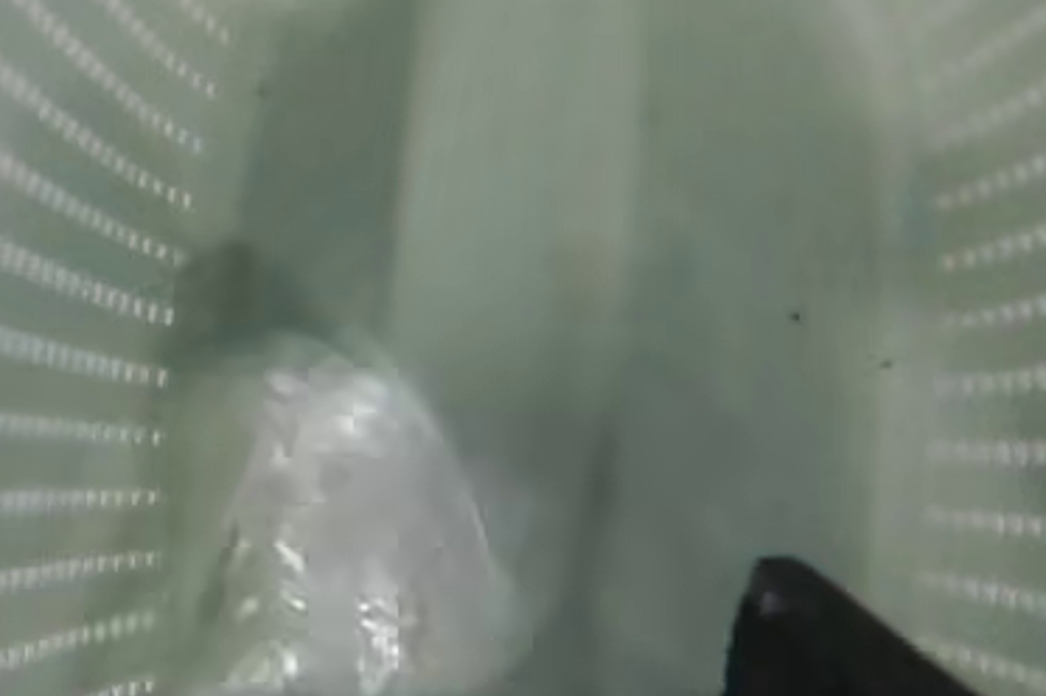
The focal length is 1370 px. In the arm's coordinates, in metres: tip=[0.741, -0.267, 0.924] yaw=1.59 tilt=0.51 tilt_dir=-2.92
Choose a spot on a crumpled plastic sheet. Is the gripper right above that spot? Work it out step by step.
Crumpled plastic sheet: at (332, 585)
Going straight down, the gripper lands at: (406, 509)
Error right in the picture ≈ -0.013 m
Error up in the picture ≈ -0.014 m
Picture right, in the arm's axes = (cos(yaw), sin(yaw)) = (cos(1.59), sin(1.59)) = (-0.019, 1.000)
Picture up, in the arm's axes = (-sin(yaw), cos(yaw)) = (-1.000, -0.019)
Move = error right × picture right + error up × picture up = -0.013 × (-0.019, 1.000) + (-0.014) × (-1.000, -0.019) = (0.014, -0.013) m
Goal = tip + move = (0.741, -0.267) + (0.014, -0.013) = (0.755, -0.280) m
Distance to move = √(0.014² + (-0.013)²) = 0.019 m
Lined up (within 0.02 m)? 0.019 < 0.02, so yes
